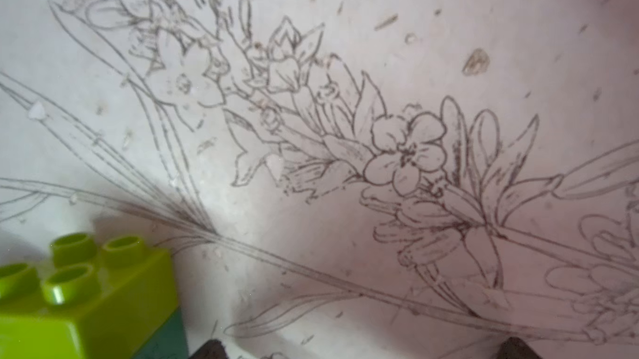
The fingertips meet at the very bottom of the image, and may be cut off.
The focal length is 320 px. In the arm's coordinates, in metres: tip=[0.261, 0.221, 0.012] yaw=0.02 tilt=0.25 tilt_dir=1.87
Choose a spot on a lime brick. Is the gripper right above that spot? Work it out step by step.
Lime brick: pixel (58, 319)
Where the gripper would land: (364, 344)
Offset right in the picture ≈ -0.064 m
Offset up in the picture ≈ 0.026 m
Picture right, in the arm's axes = (cos(yaw), sin(yaw)) = (cos(0.02), sin(0.02)) = (1.000, 0.020)
Picture up, in the arm's axes = (-sin(yaw), cos(yaw)) = (-0.020, 1.000)
Move = offset right × picture right + offset up × picture up = -0.064 × (1.000, 0.020) + 0.026 × (-0.020, 1.000) = (-0.065, 0.025) m
New position = tip + move = (0.261, 0.221) + (-0.065, 0.025) = (0.196, 0.246) m
Distance to move = √((-0.065)² + 0.025²) = 0.070 m
Lined up (within 0.02 m)? 0.070 ≥ 0.02, so no
